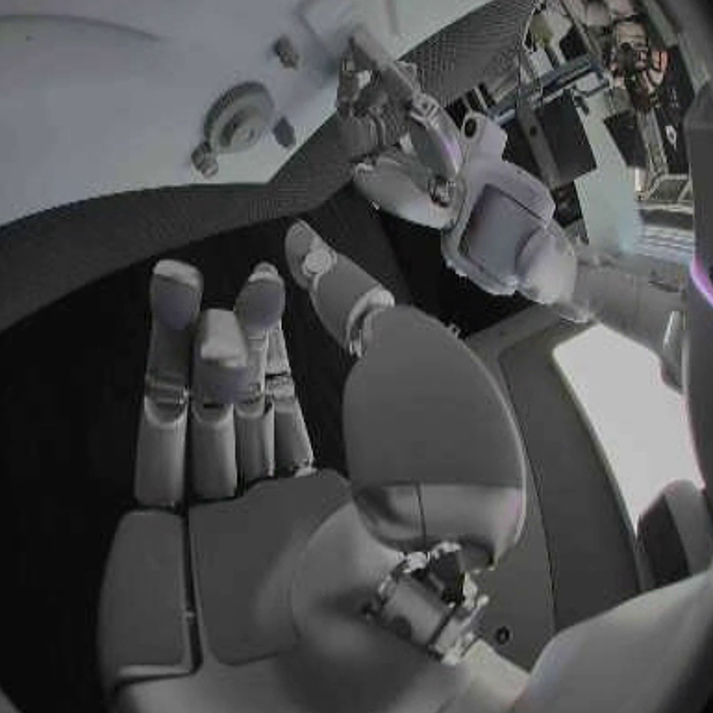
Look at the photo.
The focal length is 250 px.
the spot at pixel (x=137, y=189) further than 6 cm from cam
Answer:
yes
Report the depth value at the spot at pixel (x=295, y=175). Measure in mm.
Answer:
377 mm
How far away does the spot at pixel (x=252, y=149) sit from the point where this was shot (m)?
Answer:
0.212 m
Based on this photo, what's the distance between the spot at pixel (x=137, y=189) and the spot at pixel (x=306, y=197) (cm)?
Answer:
47.0 cm
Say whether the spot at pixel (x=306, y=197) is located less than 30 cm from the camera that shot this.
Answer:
no
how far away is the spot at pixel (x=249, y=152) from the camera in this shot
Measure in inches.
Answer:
8.4 in
